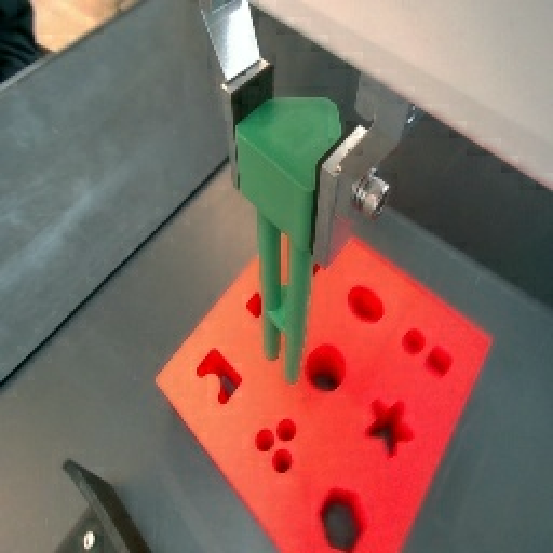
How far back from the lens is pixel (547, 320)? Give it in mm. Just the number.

371

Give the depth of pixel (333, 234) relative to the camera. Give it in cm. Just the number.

12.4

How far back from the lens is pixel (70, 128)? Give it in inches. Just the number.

17.0

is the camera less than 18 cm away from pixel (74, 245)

No.

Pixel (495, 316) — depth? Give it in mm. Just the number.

379

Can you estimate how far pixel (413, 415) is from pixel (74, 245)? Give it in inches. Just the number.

16.4

